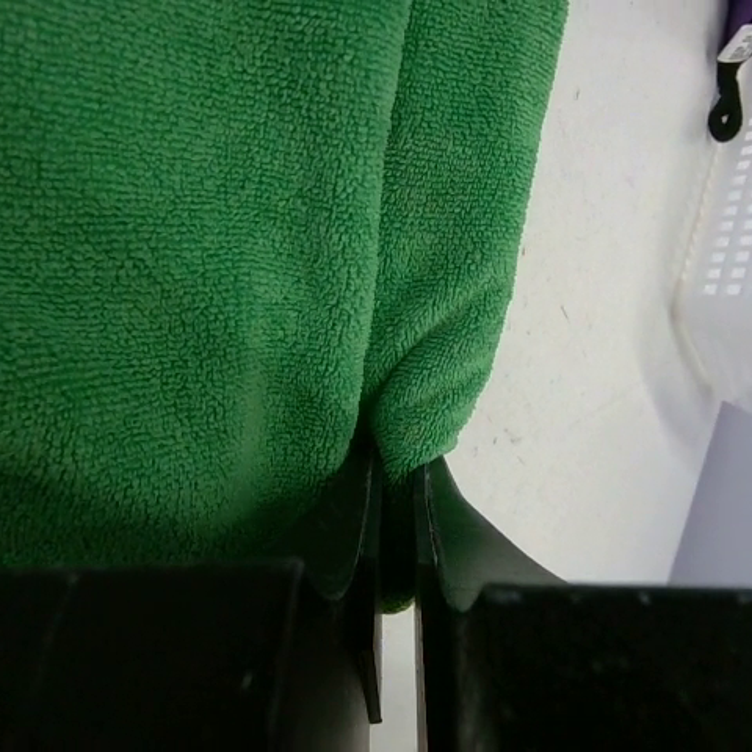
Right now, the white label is 33.9 centimeters from the gripper tips.
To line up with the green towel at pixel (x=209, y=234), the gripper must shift left.
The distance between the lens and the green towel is 9.7 centimeters.
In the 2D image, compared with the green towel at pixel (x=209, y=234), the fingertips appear lower.
